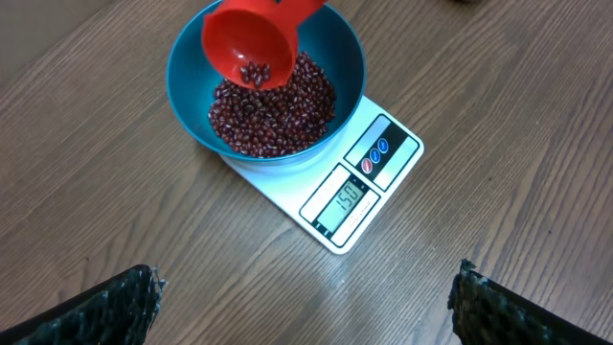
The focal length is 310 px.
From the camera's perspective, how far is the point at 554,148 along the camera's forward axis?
34.6 cm

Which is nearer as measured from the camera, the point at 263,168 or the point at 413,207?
the point at 263,168

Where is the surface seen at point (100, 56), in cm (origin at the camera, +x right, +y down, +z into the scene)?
(-26.0, -14.7, 38.5)

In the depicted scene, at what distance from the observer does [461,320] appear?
9.3cm

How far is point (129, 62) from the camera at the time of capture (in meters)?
0.381

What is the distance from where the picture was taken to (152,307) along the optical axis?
95 mm

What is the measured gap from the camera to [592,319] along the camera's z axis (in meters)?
0.295

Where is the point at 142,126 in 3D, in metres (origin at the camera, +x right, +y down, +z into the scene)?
(-0.191, -0.055, 0.357)

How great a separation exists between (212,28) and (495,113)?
0.322 m

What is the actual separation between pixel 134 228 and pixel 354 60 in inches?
10.90

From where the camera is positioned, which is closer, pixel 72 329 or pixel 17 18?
pixel 72 329

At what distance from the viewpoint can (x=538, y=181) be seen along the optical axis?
0.335m

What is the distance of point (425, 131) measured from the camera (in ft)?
1.155

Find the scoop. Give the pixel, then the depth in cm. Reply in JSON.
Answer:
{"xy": [251, 43], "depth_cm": 21.1}

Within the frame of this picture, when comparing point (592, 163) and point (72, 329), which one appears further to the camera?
point (592, 163)

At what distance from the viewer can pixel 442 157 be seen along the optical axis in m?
0.343

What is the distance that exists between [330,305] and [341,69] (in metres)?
0.229

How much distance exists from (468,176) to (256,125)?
0.233m

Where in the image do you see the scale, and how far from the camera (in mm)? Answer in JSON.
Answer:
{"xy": [364, 187], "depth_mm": 316}
